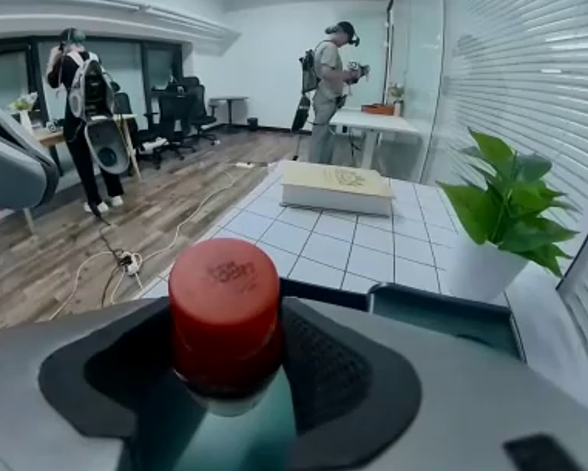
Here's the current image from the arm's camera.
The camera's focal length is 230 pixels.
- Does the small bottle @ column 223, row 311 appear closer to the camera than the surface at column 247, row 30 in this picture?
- Yep
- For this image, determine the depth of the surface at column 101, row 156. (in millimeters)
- 1278 millimeters
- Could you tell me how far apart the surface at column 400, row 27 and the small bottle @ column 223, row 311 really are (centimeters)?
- 326.6 centimeters
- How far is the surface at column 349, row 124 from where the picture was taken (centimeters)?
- 151.8 centimeters
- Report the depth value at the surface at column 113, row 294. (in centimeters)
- 104.4 centimeters
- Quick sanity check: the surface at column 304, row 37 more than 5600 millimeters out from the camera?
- Nope
